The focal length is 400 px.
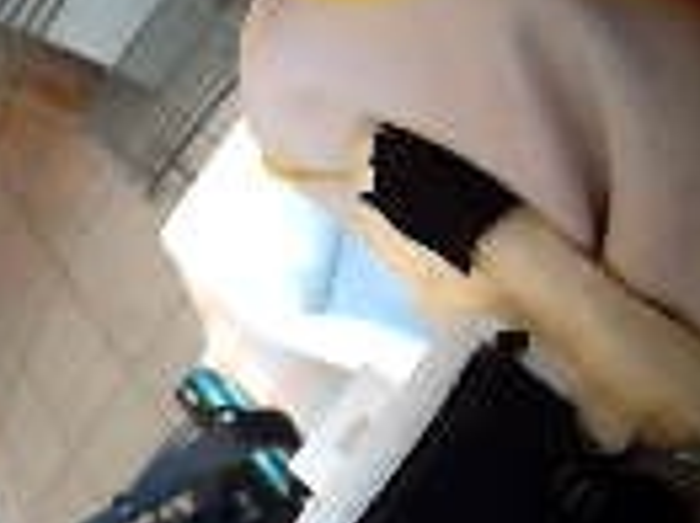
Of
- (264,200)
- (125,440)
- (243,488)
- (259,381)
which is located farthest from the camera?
(125,440)

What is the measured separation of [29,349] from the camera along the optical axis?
1.570 meters

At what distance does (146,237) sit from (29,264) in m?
0.830

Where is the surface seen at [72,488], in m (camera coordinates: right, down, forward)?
(-1.260, 1.028, 1.391)

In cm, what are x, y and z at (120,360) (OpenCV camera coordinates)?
(-87.4, 35.3, 138.0)

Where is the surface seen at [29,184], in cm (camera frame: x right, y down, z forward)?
(-152.6, -50.8, 168.3)

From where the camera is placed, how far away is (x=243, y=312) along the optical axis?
23.2 centimetres

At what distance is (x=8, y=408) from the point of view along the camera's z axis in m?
1.591

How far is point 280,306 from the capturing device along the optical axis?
0.289m

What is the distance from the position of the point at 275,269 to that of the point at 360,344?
0.075 metres

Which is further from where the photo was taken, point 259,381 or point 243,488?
point 243,488

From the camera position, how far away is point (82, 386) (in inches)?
56.19

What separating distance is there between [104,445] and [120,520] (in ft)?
5.327

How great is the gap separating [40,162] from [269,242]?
2054 millimetres

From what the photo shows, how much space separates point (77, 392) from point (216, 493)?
1.368 metres

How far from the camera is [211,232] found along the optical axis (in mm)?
419

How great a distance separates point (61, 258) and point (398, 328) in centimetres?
175.9

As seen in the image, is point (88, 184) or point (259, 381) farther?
point (88, 184)

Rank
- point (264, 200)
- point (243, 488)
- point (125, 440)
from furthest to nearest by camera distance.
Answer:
point (125, 440) > point (243, 488) > point (264, 200)

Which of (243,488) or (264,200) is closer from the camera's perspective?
(264,200)

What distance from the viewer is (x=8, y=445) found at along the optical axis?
5.172ft

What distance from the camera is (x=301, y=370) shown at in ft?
1.254

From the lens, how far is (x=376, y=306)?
35.8 centimetres
